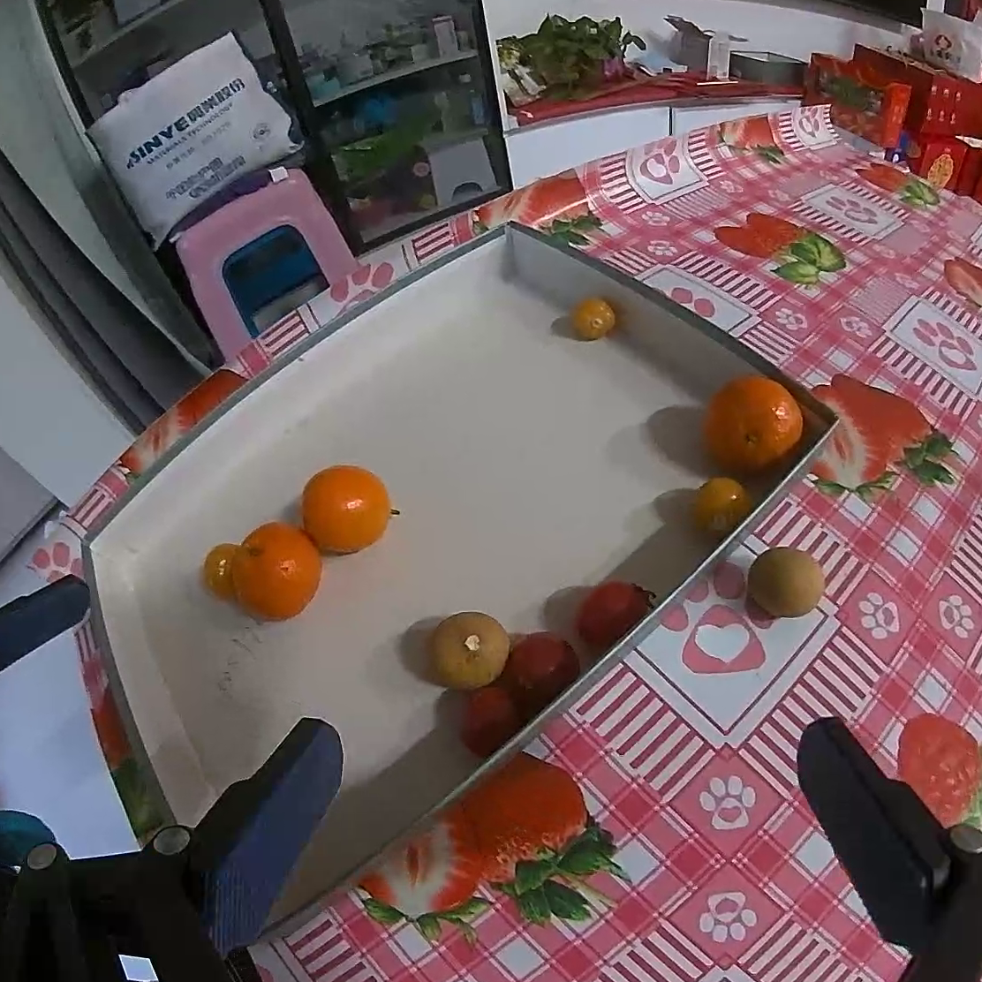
the brown round fruit at pixel column 471, row 641 physical width - 1.0 inches
farther item, the shallow white tray vs the brown round fruit at pixel column 471, row 641 - The shallow white tray
